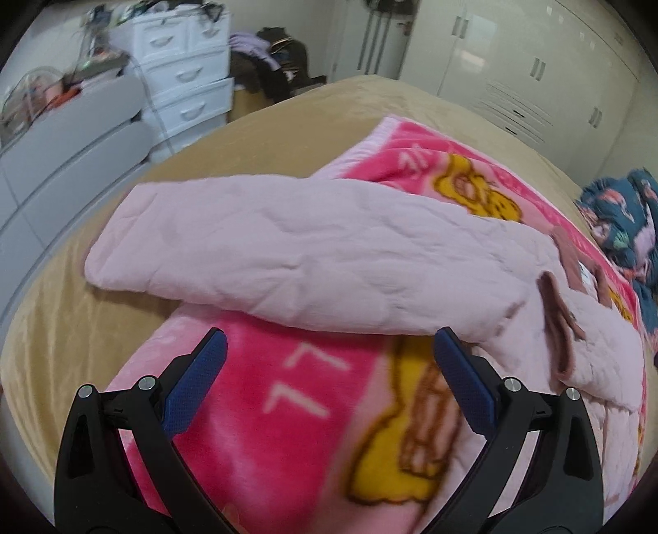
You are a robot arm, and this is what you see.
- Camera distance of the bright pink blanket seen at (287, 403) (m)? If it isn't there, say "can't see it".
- Roughly 0.155 m from the viewpoint.
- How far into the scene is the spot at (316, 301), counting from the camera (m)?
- Approximately 0.176 m.
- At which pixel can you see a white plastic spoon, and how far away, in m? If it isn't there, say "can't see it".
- can't see it
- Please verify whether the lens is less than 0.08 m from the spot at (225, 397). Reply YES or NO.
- NO.
